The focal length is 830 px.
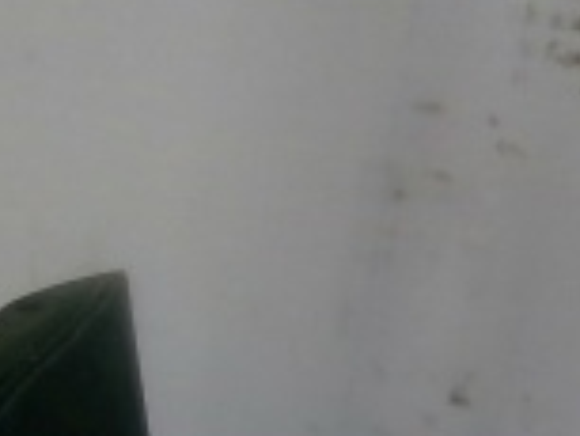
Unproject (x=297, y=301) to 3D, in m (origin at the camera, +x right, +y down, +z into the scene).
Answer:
(0.004, 0.031, 0.307)

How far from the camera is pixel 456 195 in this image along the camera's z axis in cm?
28.1

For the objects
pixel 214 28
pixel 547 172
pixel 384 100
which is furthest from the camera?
pixel 214 28

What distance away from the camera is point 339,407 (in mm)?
304

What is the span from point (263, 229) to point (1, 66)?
4.90 inches

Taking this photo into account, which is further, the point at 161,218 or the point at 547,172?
the point at 161,218

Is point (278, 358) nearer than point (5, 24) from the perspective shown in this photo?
Yes

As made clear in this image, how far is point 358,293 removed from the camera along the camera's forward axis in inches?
11.73

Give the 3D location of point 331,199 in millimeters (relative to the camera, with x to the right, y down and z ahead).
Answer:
(16, -6, 299)

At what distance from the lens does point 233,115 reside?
0.311 m

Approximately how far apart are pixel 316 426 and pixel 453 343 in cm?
6.3

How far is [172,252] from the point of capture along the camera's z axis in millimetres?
326

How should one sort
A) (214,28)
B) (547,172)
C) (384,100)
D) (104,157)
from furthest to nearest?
(104,157)
(214,28)
(384,100)
(547,172)

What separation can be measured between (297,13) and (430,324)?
11.9cm

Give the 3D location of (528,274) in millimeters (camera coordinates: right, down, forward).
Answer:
(82, 19, 273)

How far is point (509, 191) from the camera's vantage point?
0.274 meters

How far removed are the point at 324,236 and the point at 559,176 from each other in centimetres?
8.7

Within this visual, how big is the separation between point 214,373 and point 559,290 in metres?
0.136

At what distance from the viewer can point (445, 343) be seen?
11.28 inches

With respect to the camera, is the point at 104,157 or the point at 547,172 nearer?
the point at 547,172

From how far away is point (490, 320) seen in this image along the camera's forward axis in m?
0.280

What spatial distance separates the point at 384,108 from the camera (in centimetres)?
28.9

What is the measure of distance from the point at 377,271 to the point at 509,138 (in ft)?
0.218
